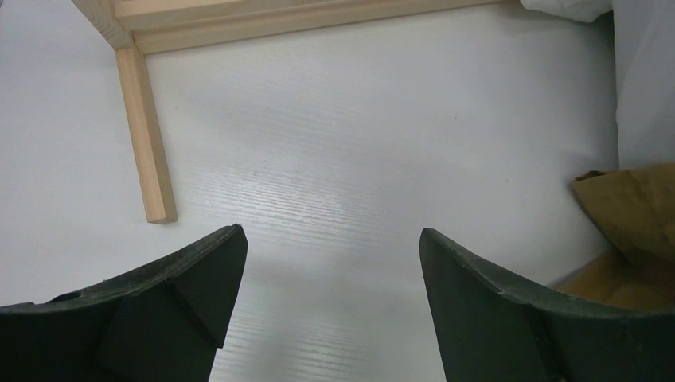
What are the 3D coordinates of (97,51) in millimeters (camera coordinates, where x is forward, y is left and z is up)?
(255, 183, 107)

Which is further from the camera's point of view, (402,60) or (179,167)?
(402,60)

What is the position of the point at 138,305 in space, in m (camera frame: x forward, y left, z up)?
(0.074, 0.044, -0.024)

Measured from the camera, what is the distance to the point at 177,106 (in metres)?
0.258

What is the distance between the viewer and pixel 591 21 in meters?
0.317

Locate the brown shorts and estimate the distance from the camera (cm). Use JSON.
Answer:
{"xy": [633, 207], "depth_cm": 25.9}

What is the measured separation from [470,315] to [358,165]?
194 millimetres

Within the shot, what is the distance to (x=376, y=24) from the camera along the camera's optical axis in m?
0.295

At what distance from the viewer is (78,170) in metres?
0.240

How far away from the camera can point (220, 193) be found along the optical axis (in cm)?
25.3

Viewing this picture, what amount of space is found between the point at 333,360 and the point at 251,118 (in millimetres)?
190

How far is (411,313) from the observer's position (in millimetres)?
262

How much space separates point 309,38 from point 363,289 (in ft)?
0.674

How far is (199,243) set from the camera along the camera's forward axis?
0.118m

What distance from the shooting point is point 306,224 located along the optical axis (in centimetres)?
25.9

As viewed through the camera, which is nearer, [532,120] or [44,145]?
[44,145]

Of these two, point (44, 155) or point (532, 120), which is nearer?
point (44, 155)

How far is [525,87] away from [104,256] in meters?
0.364
